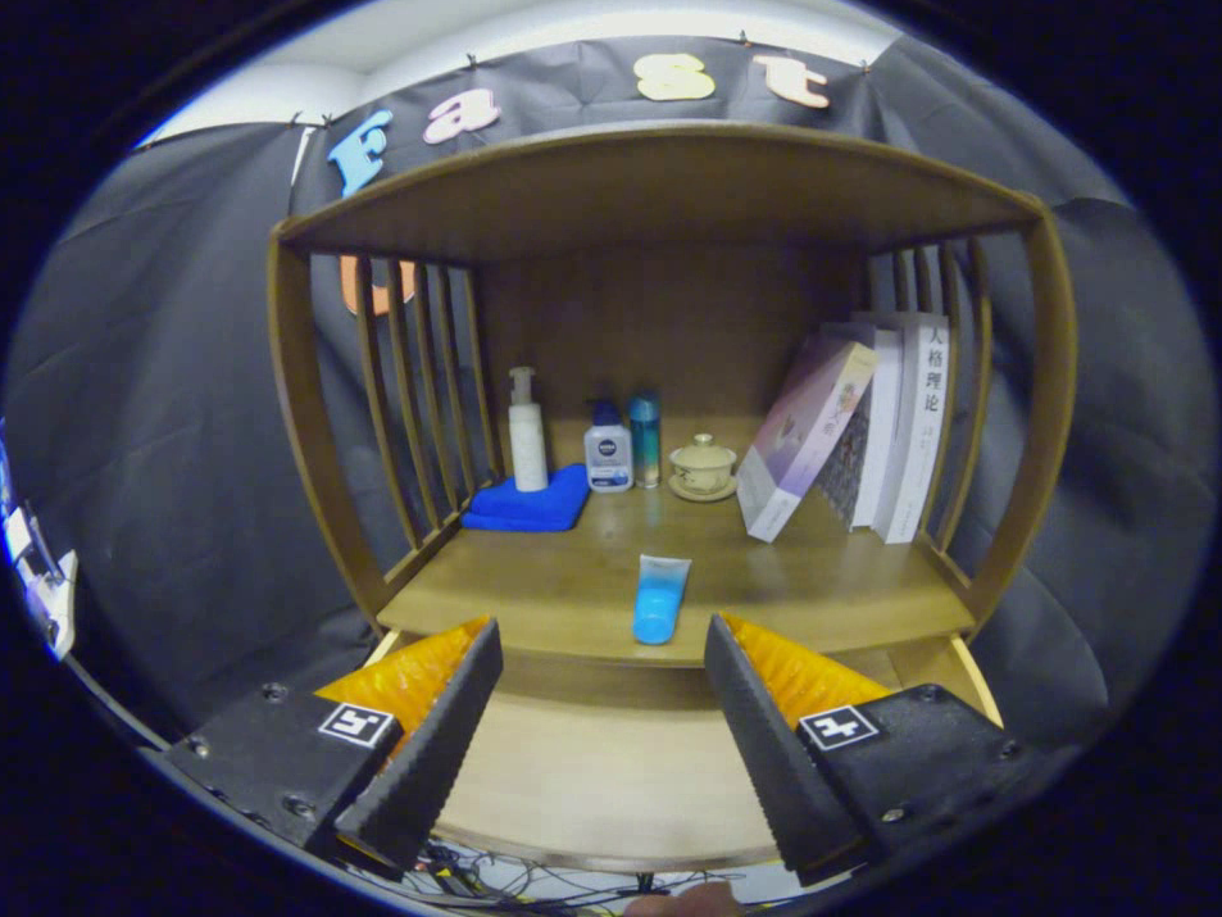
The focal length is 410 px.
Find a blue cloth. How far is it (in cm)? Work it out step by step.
Pixel: (543, 511)
Edges: (462, 519), (588, 493)
Apparent span = √((588 - 462)² + (519 - 493)²) = 129 px
Actual span ≈ 16.1 cm
Depth = focal length × actual span / apparent span = 410 × 16.1 / 129 = 51.2 cm
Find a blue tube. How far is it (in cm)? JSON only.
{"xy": [662, 579], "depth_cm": 32.7}
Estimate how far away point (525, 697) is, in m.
0.34
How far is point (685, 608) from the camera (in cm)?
31.9
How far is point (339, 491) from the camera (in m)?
0.27
